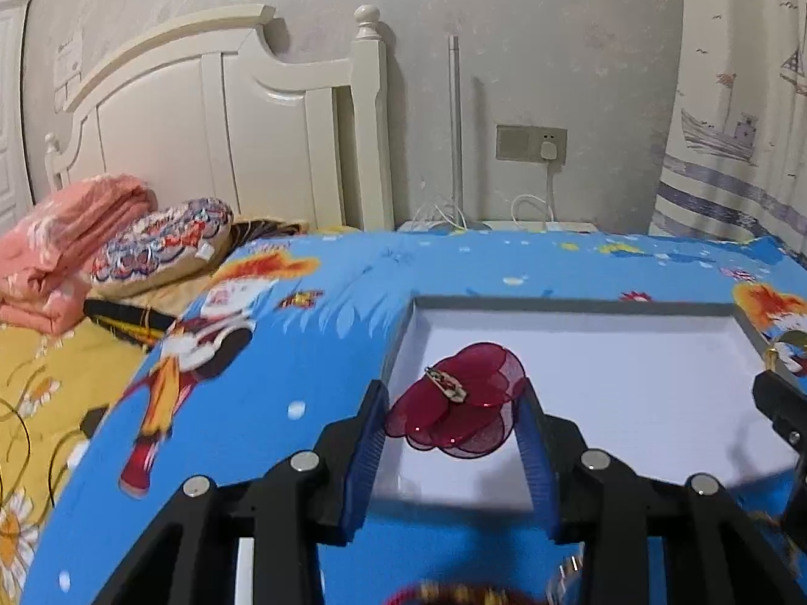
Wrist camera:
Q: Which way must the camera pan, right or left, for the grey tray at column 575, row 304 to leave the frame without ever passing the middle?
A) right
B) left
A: B
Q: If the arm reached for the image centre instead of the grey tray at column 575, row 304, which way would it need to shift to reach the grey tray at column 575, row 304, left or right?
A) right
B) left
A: A
